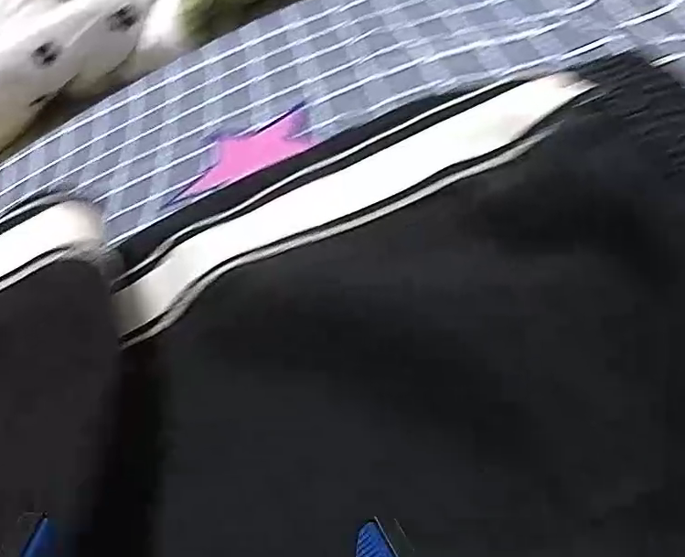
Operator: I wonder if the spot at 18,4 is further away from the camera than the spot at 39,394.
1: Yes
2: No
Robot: 1
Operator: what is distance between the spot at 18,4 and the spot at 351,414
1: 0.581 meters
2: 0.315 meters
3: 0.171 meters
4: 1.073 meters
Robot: 1
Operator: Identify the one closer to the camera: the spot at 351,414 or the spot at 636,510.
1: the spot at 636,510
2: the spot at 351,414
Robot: 1
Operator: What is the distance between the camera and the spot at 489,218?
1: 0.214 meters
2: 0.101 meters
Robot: 1
